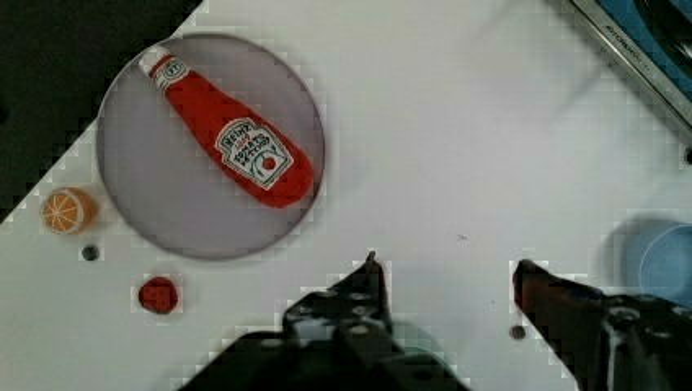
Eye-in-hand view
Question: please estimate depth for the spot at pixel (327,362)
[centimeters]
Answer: 10.2 cm

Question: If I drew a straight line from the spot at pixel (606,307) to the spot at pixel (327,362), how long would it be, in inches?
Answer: 2.9 in

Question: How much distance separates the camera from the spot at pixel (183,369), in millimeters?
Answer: 572 mm

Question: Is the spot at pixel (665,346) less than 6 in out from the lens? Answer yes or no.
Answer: Yes

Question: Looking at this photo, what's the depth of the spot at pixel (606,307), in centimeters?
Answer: 12.7 cm

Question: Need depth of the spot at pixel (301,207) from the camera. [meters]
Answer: 0.562 m

